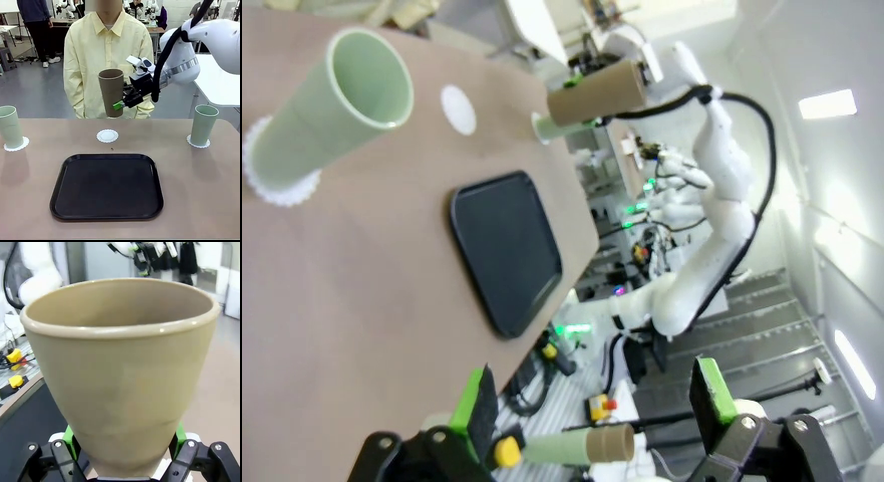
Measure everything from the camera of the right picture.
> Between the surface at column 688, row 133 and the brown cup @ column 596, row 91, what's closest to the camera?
the brown cup @ column 596, row 91
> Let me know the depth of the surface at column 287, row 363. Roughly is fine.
10 inches
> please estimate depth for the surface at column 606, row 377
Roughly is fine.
53 inches
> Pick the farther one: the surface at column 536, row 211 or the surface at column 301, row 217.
the surface at column 536, row 211
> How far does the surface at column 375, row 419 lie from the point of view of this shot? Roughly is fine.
12 inches
